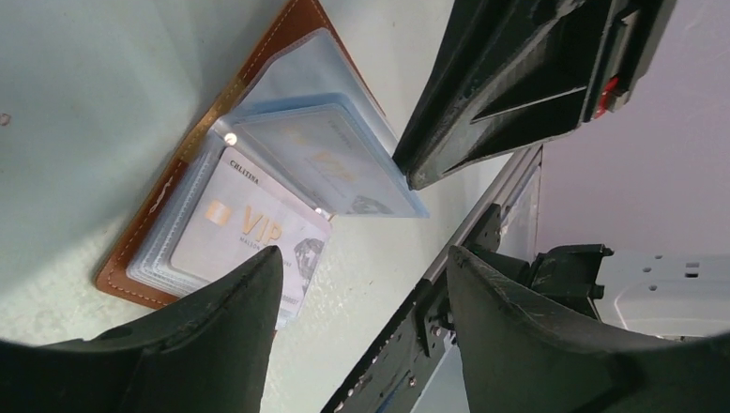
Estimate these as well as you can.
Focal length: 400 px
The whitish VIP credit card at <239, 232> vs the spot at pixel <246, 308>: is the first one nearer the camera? No.
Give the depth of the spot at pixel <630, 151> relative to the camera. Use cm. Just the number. 57.8
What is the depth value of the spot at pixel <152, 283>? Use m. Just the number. 0.160
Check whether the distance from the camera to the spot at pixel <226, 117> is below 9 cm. No.
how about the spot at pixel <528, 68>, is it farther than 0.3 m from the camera No.
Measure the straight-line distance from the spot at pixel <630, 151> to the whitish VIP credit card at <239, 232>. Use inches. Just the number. 23.7
